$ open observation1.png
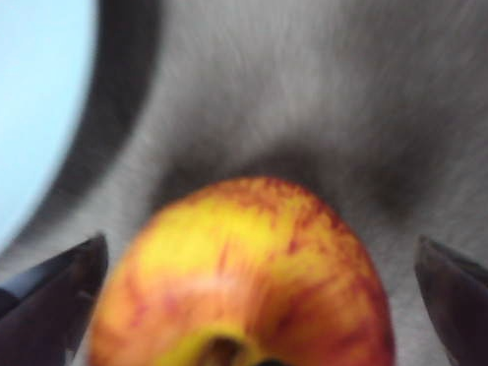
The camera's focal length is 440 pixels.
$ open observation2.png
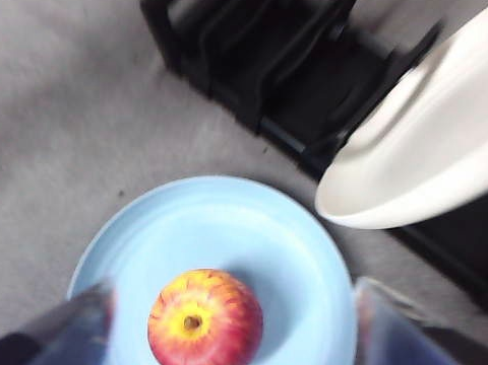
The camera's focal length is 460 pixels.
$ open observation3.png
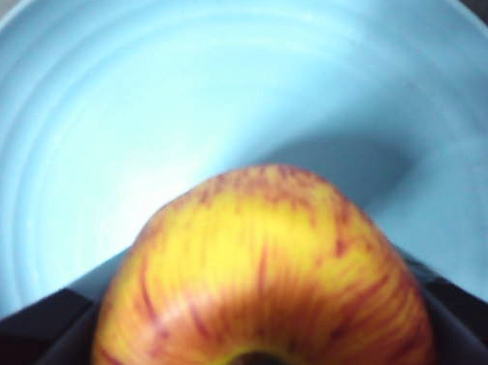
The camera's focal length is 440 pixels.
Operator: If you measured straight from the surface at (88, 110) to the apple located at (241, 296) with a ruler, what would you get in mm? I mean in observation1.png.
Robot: About 96mm apart.
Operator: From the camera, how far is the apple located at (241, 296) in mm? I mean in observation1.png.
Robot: The camera is 86mm from the apple located at (241, 296).
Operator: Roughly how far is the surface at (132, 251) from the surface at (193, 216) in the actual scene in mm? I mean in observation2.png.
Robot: It comes to 53mm.
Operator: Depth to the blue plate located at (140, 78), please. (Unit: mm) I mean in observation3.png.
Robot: Depth: 147mm.
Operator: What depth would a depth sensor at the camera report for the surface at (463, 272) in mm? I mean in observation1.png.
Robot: The camera is 107mm from the surface at (463, 272).
